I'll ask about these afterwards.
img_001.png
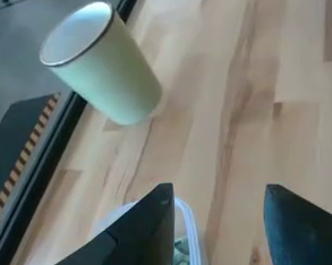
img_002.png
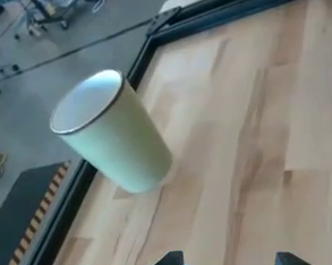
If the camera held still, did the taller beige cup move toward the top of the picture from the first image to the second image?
no
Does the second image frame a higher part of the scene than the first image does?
yes
